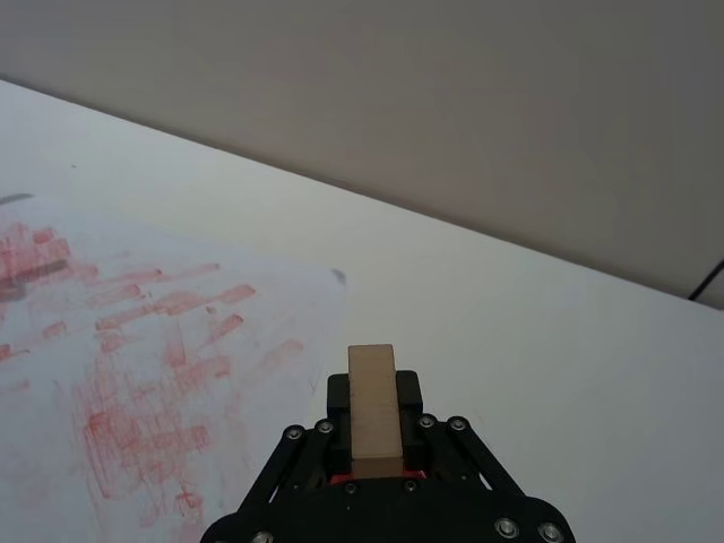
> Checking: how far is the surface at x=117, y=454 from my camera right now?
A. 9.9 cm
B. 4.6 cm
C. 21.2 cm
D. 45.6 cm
C.
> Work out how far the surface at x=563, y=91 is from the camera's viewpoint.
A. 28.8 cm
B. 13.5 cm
A.
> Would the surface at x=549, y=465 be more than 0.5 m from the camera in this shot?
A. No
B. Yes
A.
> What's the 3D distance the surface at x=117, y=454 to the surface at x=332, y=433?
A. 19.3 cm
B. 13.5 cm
B.
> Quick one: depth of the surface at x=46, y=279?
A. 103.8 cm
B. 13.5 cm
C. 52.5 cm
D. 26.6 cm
D.
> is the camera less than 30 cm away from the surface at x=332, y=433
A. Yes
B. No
A.
